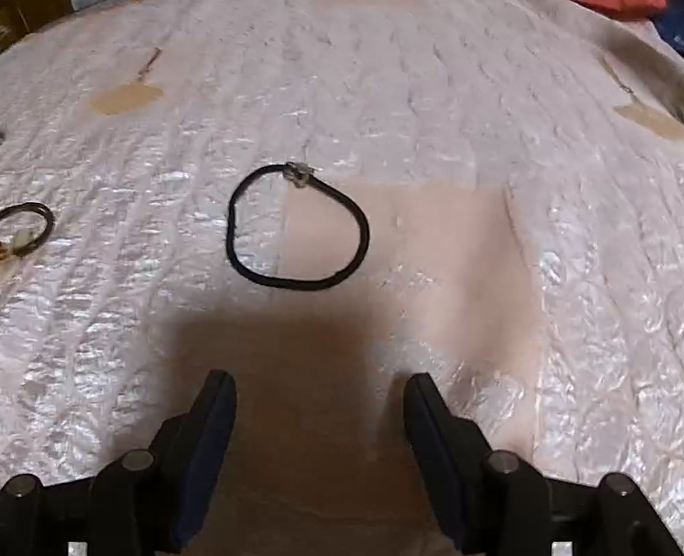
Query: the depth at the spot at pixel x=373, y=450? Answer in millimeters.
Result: 117 mm.
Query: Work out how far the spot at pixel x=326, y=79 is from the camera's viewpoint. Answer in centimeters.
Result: 23.8 cm.
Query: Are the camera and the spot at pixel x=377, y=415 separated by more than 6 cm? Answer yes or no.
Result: Yes.
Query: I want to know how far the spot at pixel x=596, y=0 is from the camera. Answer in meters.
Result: 0.313 m.
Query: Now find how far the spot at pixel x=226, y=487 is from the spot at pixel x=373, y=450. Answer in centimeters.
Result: 4.7 cm.
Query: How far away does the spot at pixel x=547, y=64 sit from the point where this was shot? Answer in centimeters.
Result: 24.5 cm.
